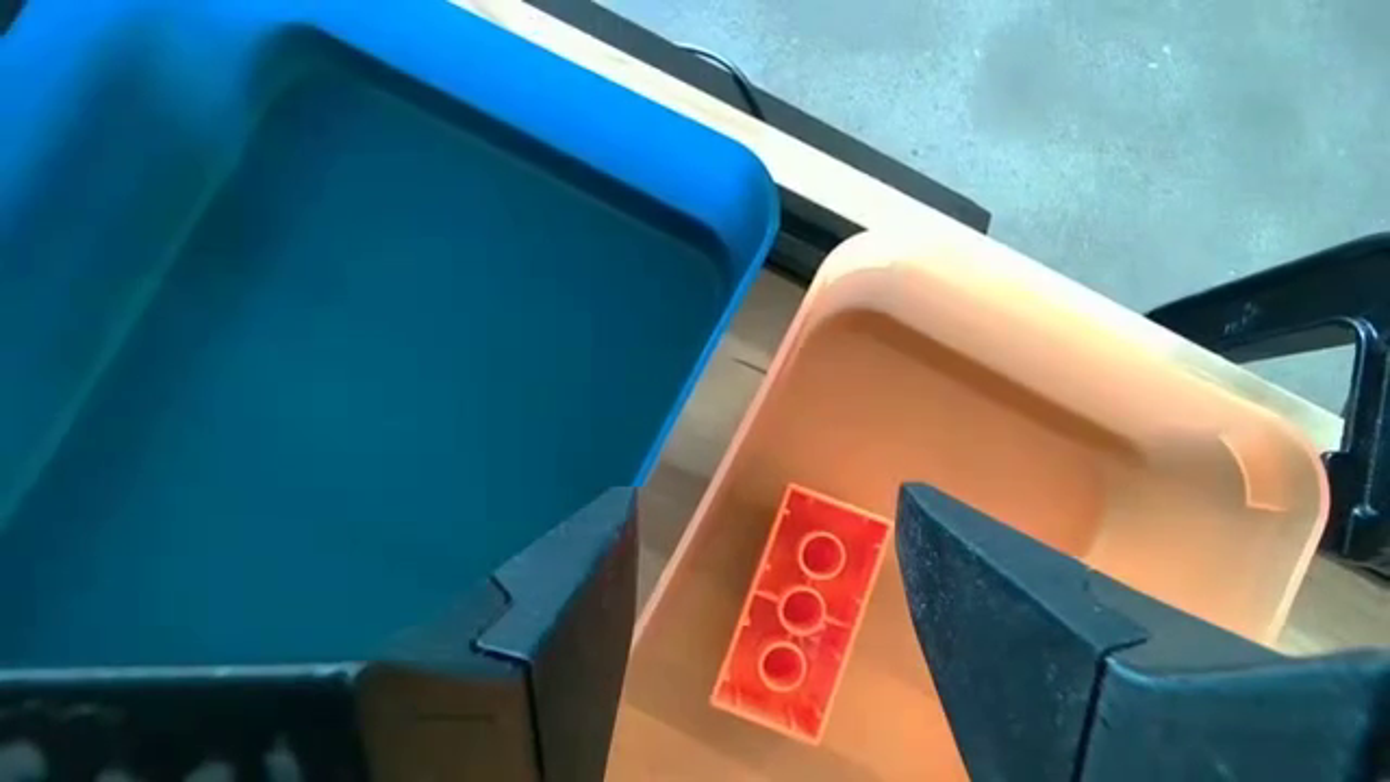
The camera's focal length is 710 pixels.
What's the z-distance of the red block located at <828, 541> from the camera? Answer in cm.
Around 20.3 cm.
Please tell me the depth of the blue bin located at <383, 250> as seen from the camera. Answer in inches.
Estimated at 9.2 in.
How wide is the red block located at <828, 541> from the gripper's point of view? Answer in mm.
About 33 mm.
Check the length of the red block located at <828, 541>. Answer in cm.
Approximately 6.5 cm.
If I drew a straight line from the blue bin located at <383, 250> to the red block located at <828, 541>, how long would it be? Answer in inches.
My estimate is 6.7 in.
